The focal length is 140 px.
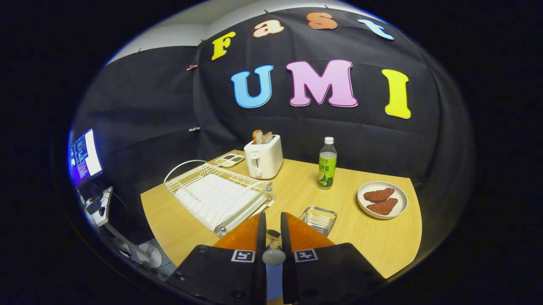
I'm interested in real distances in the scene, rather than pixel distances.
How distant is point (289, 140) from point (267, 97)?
0.999ft

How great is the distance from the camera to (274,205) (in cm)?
42.5

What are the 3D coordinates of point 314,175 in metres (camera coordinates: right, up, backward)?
(0.168, -0.086, -0.576)

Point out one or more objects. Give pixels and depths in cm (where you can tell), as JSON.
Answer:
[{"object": "wooden table", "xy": [373, 241], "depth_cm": 22.0}, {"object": "monitor", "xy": [86, 156]}, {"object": "slim spoon", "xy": [273, 255]}, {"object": "green drink bottle", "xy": [327, 164], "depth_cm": 43.1}, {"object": "small tray", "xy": [229, 160], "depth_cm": 74.8}, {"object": "white plate", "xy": [364, 206], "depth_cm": 32.7}]

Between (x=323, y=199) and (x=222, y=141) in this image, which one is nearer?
(x=323, y=199)

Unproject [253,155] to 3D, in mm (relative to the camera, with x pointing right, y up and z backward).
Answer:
(-85, 11, -524)

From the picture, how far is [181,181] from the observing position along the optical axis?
565 mm

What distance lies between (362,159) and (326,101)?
38.4cm

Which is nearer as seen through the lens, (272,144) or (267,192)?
(267,192)

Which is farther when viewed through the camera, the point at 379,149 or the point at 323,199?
the point at 379,149

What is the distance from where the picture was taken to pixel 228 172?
0.52 meters

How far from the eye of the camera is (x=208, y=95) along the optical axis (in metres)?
0.86

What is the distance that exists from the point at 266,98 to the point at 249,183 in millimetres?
518

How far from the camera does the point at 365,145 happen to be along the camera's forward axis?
0.58 m

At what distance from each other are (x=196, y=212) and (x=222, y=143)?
0.72 metres

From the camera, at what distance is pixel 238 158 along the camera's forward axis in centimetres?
77.4

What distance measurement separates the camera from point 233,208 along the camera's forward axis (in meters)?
0.40

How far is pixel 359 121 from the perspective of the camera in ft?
1.80
